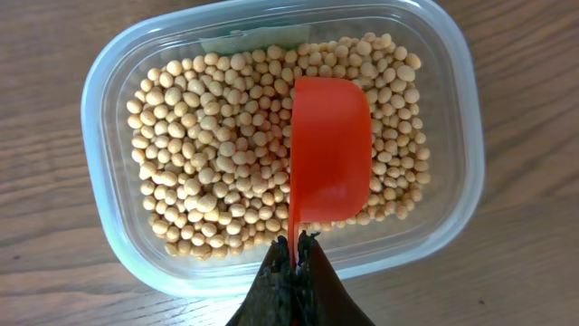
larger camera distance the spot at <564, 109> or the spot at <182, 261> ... the spot at <564, 109>
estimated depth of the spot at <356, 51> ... 14 centimetres
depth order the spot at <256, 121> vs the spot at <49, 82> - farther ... the spot at <49, 82>
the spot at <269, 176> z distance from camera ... 14 centimetres
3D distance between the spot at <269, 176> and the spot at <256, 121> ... 3 centimetres
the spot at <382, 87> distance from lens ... 14 centimetres
